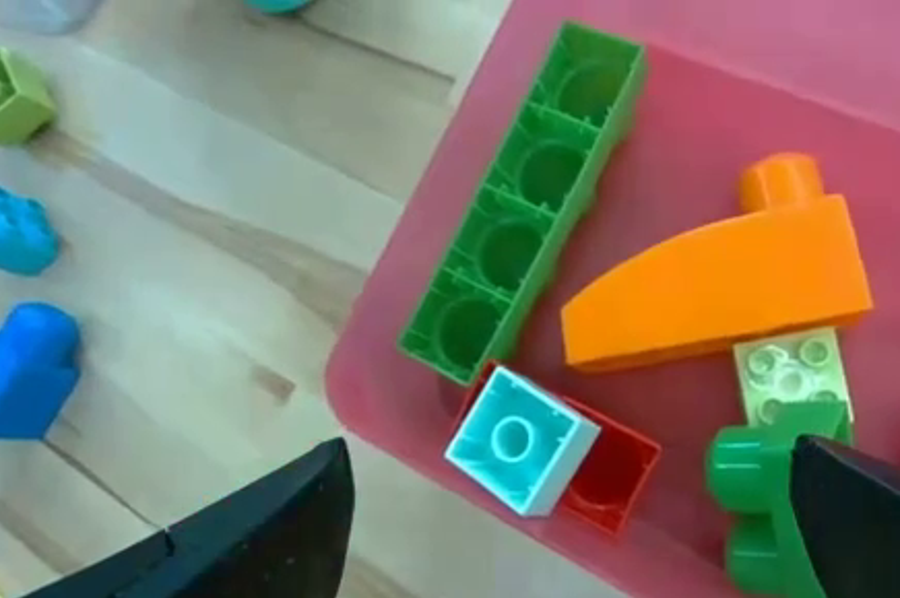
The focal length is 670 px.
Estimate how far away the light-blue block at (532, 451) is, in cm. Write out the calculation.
Real span ≈ 3.7 cm
Edge pixels: (468, 412), (573, 477)
Apparent span = √((573 - 468)² + (477 - 412)²) = 123 px
Depth = focal length × real span / apparent span = 670 × 3.7 / 123 = 20.2 cm
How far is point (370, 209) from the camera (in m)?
0.282
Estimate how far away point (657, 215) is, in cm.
25.3
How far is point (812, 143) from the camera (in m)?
0.243
